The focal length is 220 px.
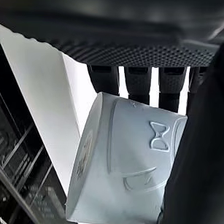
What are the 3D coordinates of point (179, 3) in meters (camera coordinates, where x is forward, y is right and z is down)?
(0.045, 0.014, -0.022)

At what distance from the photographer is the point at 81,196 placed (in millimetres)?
98

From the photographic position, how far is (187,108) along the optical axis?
15.2 centimetres

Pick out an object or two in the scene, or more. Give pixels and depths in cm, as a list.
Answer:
- cup (122, 171): 9.8 cm

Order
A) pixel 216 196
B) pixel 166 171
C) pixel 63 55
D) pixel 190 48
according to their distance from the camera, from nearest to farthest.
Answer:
pixel 216 196 < pixel 190 48 < pixel 166 171 < pixel 63 55

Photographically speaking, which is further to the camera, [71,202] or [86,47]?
[71,202]

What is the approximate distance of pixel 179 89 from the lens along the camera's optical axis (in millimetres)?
130

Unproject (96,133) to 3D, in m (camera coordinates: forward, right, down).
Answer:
(0.104, -0.007, 0.010)

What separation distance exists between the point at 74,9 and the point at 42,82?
0.486 ft

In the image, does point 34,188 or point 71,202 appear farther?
point 34,188

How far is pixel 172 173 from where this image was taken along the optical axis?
0.06 meters

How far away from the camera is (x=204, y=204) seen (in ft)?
0.15

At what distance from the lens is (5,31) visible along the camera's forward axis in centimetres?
17.1

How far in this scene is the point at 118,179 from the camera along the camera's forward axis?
0.10 meters

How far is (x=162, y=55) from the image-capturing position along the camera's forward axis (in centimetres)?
7.8

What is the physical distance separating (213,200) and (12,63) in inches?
7.12

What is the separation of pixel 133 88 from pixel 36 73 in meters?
0.09
